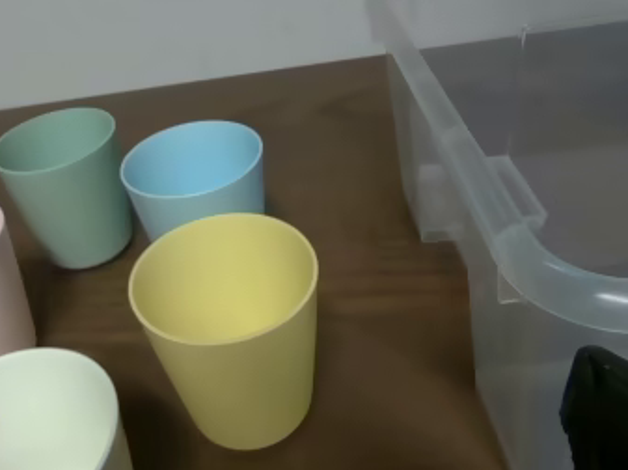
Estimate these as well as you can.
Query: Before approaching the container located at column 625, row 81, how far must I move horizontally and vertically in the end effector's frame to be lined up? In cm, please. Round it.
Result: right: 24 cm, then down: 5 cm
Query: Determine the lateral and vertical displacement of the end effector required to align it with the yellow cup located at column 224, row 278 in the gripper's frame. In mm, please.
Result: left: 18 mm, then down: 99 mm
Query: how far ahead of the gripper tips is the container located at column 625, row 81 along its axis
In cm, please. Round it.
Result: 31 cm
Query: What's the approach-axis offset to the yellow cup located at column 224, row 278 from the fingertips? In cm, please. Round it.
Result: 16 cm
